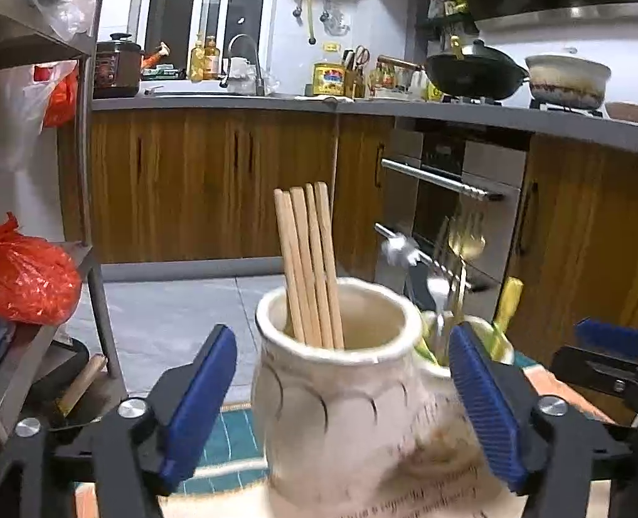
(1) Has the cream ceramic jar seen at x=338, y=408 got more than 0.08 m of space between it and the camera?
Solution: Yep.
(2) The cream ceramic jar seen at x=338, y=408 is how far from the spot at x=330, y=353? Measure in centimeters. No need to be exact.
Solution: About 3 cm.
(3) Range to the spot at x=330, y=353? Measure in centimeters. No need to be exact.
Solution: About 16 cm.
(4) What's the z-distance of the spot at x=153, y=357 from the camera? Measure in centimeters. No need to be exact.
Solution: About 111 cm.
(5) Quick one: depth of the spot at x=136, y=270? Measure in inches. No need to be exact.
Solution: About 60 in.
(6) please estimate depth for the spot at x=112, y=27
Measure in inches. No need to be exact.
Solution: About 57 in.
